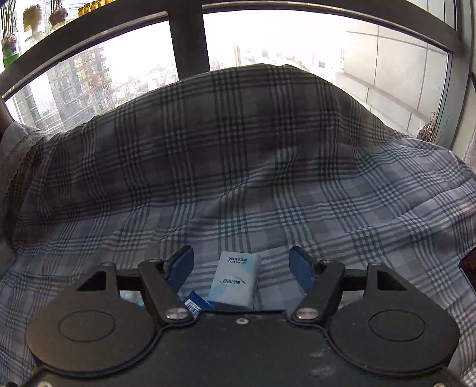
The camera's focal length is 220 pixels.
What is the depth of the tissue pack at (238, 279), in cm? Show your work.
True span: about 5.4 cm
Opposite edges: (214, 275), (257, 282)
Span in pixels = sqrt((257 - 214)^2 + (282 - 275)^2) = 44 px
Depth = focal length * true span / span in pixels = 220 * 5.4 / 44 = 27.0 cm
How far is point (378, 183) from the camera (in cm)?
37.9
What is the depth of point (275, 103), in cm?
36.9
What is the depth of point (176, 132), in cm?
36.6
